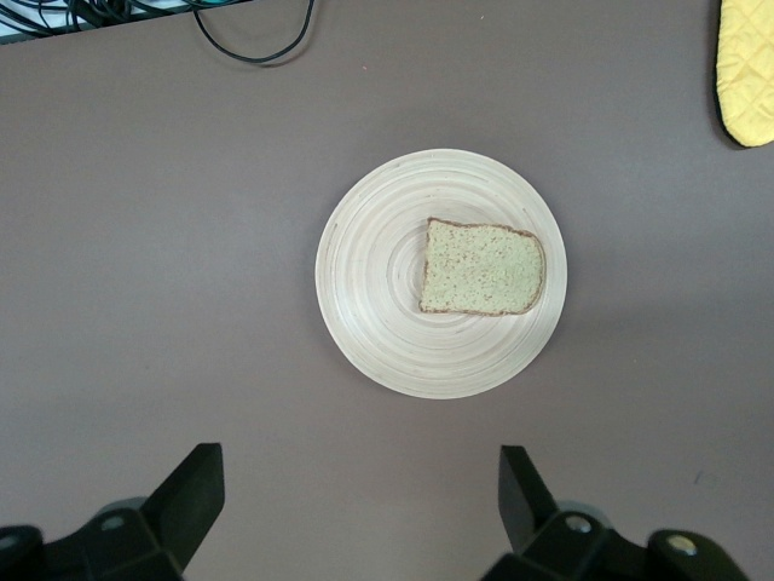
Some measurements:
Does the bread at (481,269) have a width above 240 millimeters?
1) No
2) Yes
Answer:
1
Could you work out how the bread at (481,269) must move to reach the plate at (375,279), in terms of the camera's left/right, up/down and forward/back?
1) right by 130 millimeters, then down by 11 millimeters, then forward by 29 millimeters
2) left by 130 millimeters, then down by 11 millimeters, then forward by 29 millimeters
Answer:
2
